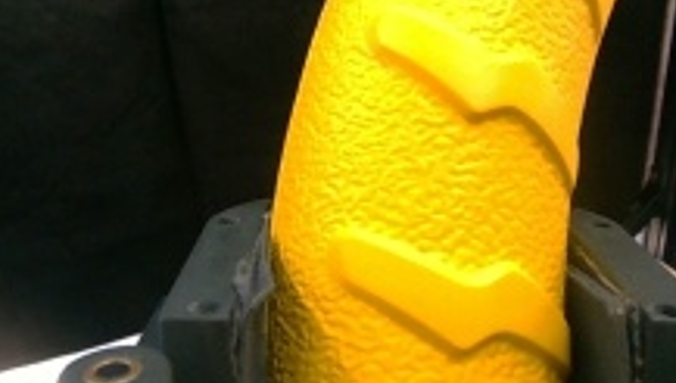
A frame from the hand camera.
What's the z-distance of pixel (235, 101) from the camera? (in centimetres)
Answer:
128 centimeters
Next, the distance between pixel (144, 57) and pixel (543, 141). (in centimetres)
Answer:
119 centimeters
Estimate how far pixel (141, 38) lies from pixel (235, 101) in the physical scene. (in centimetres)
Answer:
20 centimeters
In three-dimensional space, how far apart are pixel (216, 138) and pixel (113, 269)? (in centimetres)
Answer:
33 centimeters
